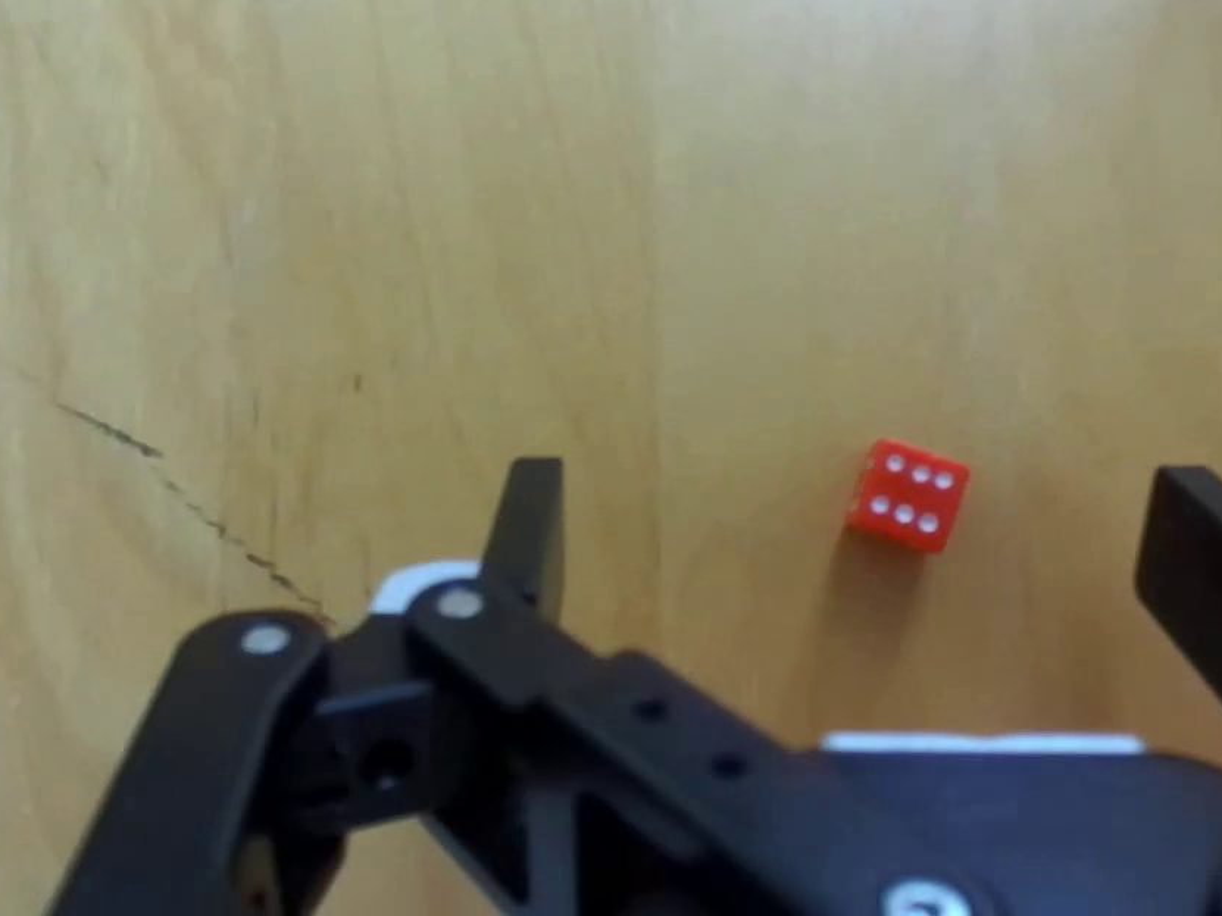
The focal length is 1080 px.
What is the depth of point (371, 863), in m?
0.184
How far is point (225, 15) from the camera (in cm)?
20.5
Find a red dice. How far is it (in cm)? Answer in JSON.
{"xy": [906, 497], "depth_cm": 17.3}
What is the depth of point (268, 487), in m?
0.193
